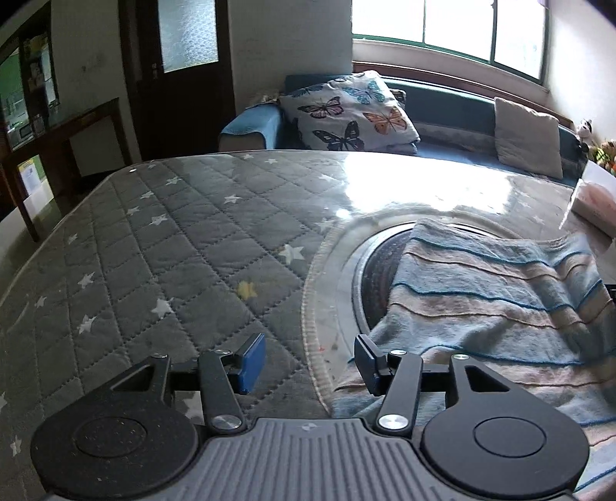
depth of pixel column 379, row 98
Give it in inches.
Approximately 50.8 in.
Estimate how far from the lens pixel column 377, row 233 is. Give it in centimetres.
30.7 cm or so.
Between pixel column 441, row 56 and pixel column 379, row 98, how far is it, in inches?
48.8 in
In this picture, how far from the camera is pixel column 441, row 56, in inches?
67.8 in from the camera.
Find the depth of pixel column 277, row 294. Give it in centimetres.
I'd estimate 23.9 cm.
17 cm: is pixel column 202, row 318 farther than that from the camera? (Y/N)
Y
